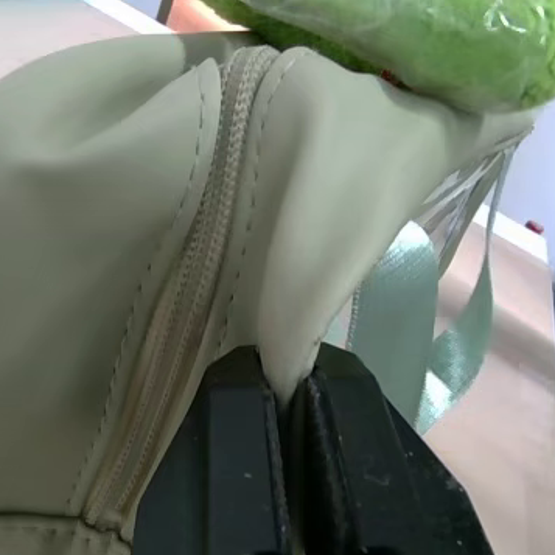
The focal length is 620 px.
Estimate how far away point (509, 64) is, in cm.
10.5
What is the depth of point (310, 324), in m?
0.085
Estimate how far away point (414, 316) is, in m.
0.136
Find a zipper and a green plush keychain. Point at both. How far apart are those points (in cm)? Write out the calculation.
Zipper: pixel (174, 336), depth ≈ 10.1 cm
Green plush keychain: pixel (485, 42), depth ≈ 10.3 cm
Difference in the image plane ≈ 7.2 cm
Depth difference = 10.3 - 10.1 = 0.2 cm
Straight-line distance = √(difference in the image plane² + depth difference²) = √(7.2² + 0.2²) = 7.2 cm
